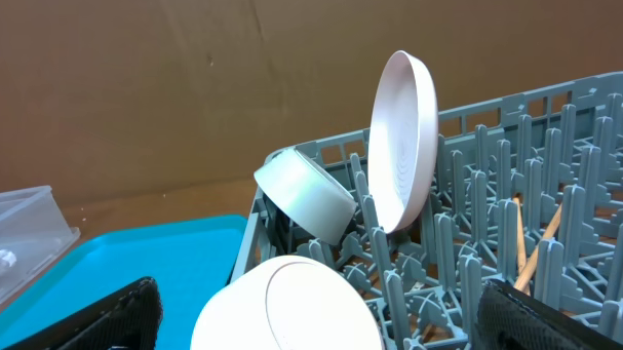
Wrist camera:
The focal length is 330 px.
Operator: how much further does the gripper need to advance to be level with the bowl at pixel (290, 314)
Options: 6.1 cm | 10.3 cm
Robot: 6.1 cm
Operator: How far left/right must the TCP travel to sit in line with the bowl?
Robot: 1.5 cm to the left
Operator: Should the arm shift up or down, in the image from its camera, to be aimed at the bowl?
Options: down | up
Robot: down
